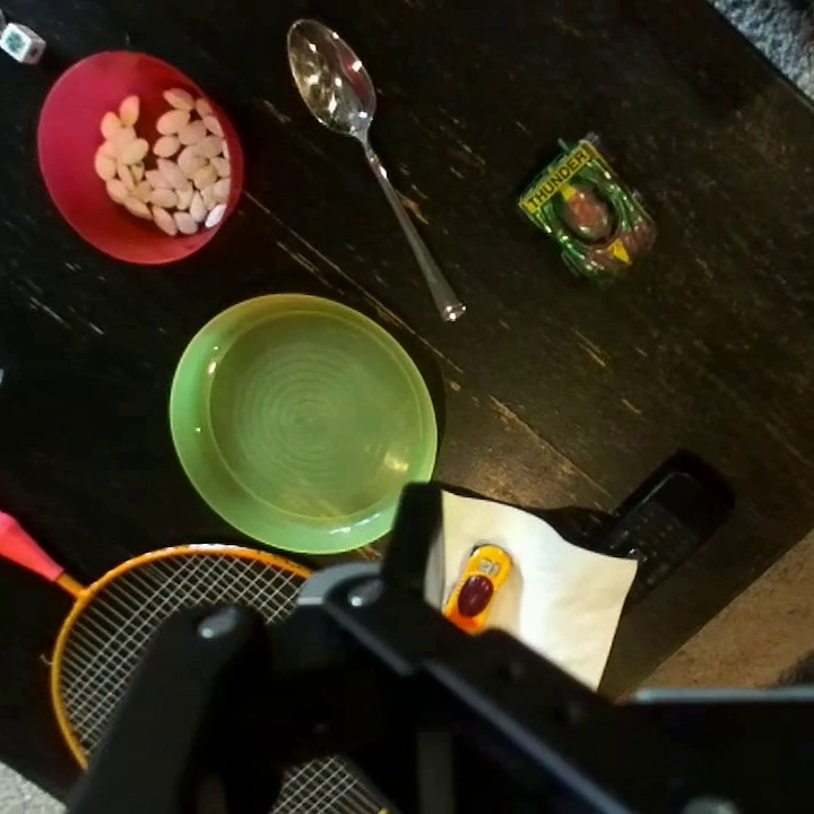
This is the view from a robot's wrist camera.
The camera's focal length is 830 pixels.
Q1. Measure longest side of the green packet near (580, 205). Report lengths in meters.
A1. 0.076 meters

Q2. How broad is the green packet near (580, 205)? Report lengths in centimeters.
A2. 5.0 centimeters

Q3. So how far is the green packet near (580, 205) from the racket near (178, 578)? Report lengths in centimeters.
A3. 41.1 centimeters

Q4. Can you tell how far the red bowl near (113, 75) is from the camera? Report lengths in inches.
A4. 20.2 inches

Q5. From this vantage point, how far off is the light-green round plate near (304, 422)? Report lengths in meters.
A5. 0.582 meters

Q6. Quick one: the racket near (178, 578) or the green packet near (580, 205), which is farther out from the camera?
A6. The racket

